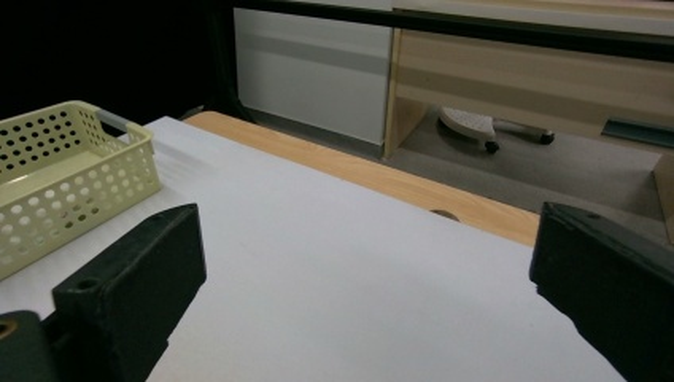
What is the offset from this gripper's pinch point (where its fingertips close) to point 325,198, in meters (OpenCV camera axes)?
(-0.024, 0.004, 0.352)

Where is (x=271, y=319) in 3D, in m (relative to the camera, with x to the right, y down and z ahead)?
(-0.061, 0.119, 0.320)

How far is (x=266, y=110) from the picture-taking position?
187.5cm

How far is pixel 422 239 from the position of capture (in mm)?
402

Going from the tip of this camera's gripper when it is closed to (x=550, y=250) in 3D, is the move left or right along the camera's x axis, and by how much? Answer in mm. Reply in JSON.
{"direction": "right", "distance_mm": 42}

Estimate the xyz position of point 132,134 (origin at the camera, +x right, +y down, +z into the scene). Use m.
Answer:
(-0.273, -0.075, 0.460)

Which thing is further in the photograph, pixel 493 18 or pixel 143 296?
pixel 493 18

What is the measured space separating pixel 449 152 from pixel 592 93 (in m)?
0.66

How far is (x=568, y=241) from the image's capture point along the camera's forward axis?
76 millimetres

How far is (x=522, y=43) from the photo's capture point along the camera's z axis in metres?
0.88

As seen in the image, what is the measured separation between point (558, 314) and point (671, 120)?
1.18m

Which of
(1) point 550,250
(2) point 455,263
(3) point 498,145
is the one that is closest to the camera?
(1) point 550,250

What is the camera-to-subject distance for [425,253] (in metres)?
0.38

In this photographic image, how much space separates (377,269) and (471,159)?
1.45 metres

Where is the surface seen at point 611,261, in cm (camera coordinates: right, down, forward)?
(5.3, 1.4, 6.6)

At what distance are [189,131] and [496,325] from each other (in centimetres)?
56.4

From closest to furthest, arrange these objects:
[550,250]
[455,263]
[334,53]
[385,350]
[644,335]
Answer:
1. [644,335]
2. [550,250]
3. [385,350]
4. [455,263]
5. [334,53]

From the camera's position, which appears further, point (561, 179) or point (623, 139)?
point (561, 179)

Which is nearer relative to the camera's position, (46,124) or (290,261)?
(290,261)

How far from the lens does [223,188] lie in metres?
0.48

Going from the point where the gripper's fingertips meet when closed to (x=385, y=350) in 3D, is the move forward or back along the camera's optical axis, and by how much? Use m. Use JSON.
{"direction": "forward", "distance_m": 0.182}

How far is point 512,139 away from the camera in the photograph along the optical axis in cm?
181.9

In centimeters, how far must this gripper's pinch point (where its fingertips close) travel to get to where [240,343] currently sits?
24.6

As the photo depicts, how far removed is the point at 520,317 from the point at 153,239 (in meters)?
0.34

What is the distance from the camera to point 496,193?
1451 mm

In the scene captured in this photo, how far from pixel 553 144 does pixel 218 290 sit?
1.93 meters

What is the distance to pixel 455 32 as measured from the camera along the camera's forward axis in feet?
3.11
